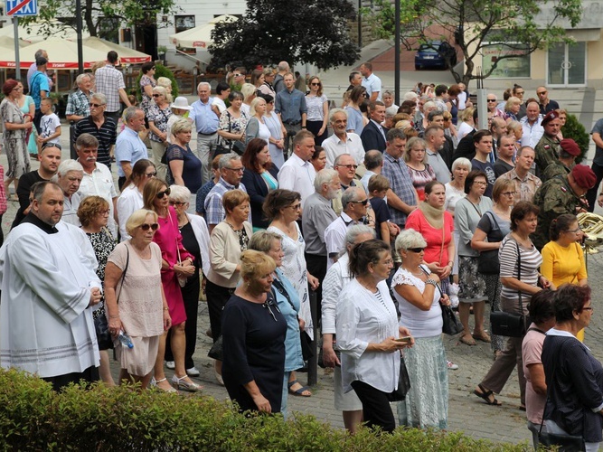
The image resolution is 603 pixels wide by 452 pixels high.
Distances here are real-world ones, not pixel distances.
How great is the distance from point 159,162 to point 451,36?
2671cm

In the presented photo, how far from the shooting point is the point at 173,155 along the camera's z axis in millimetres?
12393

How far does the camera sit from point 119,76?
60.1 feet

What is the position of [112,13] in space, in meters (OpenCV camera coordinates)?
(-6.70, -7.55, 37.45)

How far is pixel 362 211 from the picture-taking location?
9.73 metres

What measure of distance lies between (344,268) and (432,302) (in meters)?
0.76

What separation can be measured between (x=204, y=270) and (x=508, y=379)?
324 cm

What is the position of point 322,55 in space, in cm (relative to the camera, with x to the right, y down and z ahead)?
(70, -572, 3547)

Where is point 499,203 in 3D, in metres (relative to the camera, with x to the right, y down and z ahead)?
(2.05, -0.23, 10.93)

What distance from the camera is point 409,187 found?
39.4 feet

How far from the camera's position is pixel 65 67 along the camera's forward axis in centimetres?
3154

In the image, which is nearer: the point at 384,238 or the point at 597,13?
the point at 384,238

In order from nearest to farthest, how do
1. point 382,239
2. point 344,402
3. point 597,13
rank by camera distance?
point 344,402, point 382,239, point 597,13

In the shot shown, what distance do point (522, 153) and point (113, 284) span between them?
5648mm

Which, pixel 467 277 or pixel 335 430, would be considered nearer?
pixel 335 430

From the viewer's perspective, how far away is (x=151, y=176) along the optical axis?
987cm

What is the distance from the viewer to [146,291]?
8345 millimetres

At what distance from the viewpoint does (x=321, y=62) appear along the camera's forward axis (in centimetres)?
3569

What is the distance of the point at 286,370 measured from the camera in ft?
24.4

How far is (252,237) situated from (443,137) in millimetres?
6159

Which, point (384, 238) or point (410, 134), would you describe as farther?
point (410, 134)

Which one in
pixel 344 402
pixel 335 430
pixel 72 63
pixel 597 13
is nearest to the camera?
pixel 335 430

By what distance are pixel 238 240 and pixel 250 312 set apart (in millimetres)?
2500
